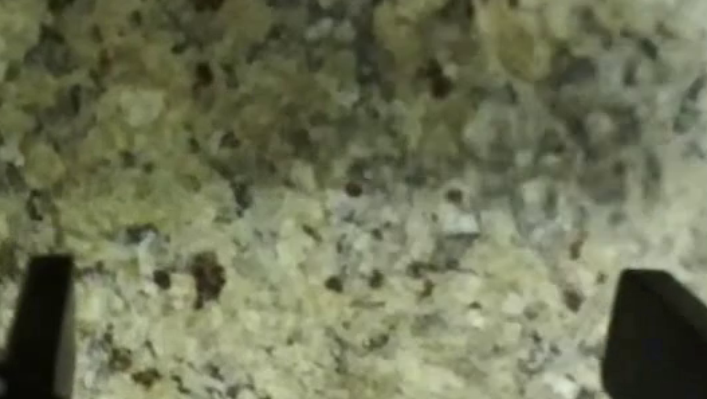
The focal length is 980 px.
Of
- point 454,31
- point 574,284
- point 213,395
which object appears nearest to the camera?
point 454,31

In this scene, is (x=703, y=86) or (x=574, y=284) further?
(x=574, y=284)

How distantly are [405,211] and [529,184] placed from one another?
0.026 metres

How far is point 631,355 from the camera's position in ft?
0.540

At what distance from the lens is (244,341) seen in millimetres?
237

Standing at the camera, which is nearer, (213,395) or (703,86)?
(703,86)

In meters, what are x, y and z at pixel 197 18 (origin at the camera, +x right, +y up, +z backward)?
(-0.033, 0.038, -0.204)

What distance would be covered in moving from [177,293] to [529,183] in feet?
0.275

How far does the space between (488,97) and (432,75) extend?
0.012 metres

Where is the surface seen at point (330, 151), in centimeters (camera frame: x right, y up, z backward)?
(-0.5, 1.0, -21.4)

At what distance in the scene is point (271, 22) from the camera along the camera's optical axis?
20.4 centimetres

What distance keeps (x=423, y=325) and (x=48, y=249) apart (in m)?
0.090

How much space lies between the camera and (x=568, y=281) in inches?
8.77

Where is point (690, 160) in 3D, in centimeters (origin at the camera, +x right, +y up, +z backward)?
(6.5, 0.8, -20.9)

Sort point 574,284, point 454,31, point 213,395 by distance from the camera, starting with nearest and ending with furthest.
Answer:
point 454,31 → point 574,284 → point 213,395

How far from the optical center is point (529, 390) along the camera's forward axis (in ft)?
0.771

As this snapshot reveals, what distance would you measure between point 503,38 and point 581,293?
2.33 inches

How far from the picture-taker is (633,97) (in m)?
0.204

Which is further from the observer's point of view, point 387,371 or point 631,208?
point 387,371

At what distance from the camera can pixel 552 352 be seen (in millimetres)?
231

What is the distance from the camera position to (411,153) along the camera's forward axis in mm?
213

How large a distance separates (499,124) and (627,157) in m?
0.025

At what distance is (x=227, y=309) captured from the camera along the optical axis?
23.4 centimetres
